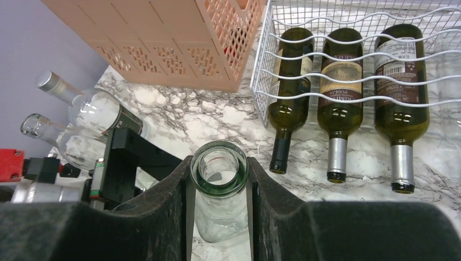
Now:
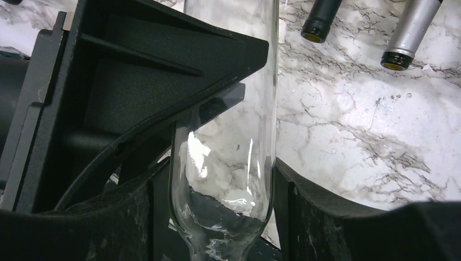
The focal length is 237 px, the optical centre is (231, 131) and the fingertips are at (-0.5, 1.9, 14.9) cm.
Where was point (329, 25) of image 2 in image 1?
[286, 162]
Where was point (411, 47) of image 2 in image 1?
[341, 167]
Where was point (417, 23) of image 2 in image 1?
[338, 152]
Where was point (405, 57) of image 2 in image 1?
[339, 173]
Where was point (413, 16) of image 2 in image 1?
[334, 149]
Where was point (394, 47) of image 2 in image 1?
[331, 168]
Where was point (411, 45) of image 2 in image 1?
[340, 166]
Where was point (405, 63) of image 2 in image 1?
[342, 177]
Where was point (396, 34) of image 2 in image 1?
[329, 160]
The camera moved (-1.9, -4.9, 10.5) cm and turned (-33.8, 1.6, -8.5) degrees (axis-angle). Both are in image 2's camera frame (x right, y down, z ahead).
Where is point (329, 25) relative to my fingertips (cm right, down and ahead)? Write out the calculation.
In image 1: (286, 162)
Lens distortion: small
With the camera's turn undone = (286, 162) rotated by (33.8, -1.6, 8.5) degrees = (289, 23)
Parallax in x = 289 - 329 = -40 px
Pixels from centre = 289 - 231 = 58 px
Depth = (focal length * move right - pixels from centre * move ahead) / parallax = (237 * (-1.9) - 58 * 10.5) / (-40) = (-450.3 - 609) / (-40) = -1059.3 / (-40) = 26.5 cm
Right of the camera ≈ 11.1 cm
Down from the camera ≈ -12.0 cm
From the fingertips = (right, down, depth) - fingertips = (11.1, -12.0, 26.5) - (-0.5, 1.9, 14.9) = (11.6, -13.9, 11.6) cm
Between the fingers? no
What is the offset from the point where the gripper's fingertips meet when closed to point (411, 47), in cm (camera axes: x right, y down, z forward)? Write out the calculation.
In image 1: (341, 167)
Lens distortion: small
With the camera's turn undone = (341, 167) rotated by (33.8, -1.6, 8.5) degrees = (344, 38)
Parallax in x = 344 - 411 = -67 px
Pixels from centre = 344 - 231 = 113 px
Depth = (focal length * move right - pixels from centre * move ahead) / parallax = (237 * (-1.9) - 113 * 10.5) / (-67) = (-450.3 - 1186.5) / (-67) = -1636.8 / (-67) = 24.4 cm
Right of the camera ≈ 18.8 cm
Down from the camera ≈ -8.9 cm
From the fingertips = (right, down, depth) - fingertips = (18.8, -8.9, 24.4) - (-0.5, 1.9, 14.9) = (19.3, -10.8, 9.5) cm
Between the fingers? no
